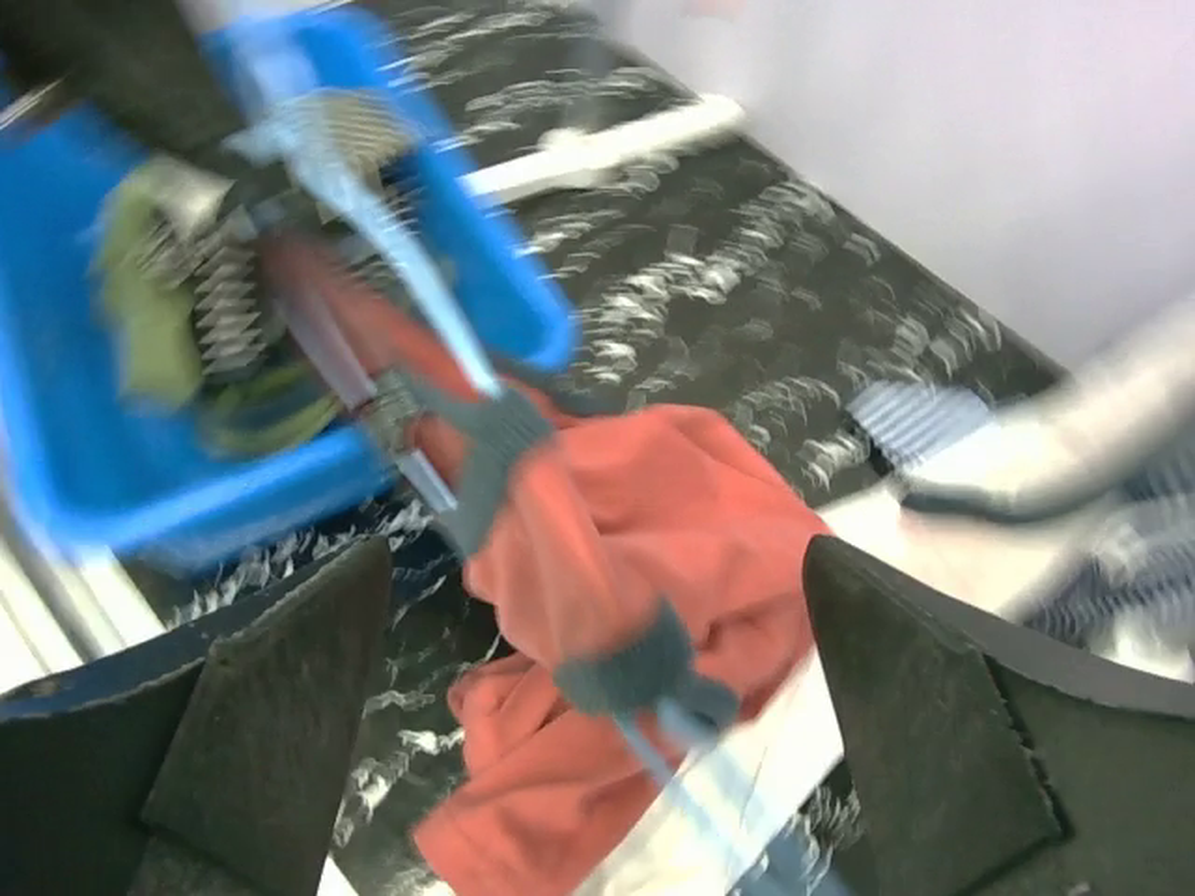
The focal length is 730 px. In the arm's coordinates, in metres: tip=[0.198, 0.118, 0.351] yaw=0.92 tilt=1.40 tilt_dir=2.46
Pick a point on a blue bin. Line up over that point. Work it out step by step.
Blue bin: pixel (105, 475)
Where the gripper would land: (503, 762)
Offset right in the image ≈ -0.247 m
Offset up in the image ≈ 0.150 m
Image right, in the arm's axes = (cos(yaw), sin(yaw)) = (cos(0.92), sin(0.92)) = (0.606, 0.796)
Image up, in the arm's axes = (-sin(yaw), cos(yaw)) = (-0.796, 0.606)
Move = offset right × image right + offset up × image up = -0.247 × (0.606, 0.796) + 0.150 × (-0.796, 0.606) = (-0.269, -0.106) m
New position = tip + move = (0.198, 0.118) + (-0.269, -0.106) = (-0.071, 0.012) m
Distance to move = √((-0.269)² + (-0.106)²) = 0.289 m
Lined up before the move (within 0.02 m)? 0.289 ≥ 0.02, so no
